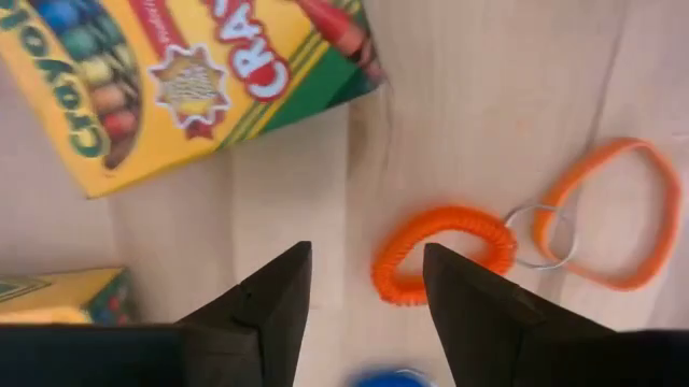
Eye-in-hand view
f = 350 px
**Taking depth into account, what's the distance between the spot at pixel <187, 245> and the spot at pixel <550, 345>? (Unit: cm) A rough figure will do.**
13 cm

**What is the depth value of the spot at pixel <148, 307>? (Unit: cm) A rough figure will do.**
15 cm

**I'd like to know the distance between the spot at pixel <572, 281> and the spot at pixel <635, 224>. (Unit: cm) A rough figure will do.**
3 cm

**How far is it from the spot at pixel <674, 316> over to the spot at pixel <224, 92>? (Unit: cm) A rough figure will do.**
21 cm

**Is the distance from the camera to the spot at pixel <224, 92> smaller than the distance from the camera to the spot at pixel <572, 281>?**
yes

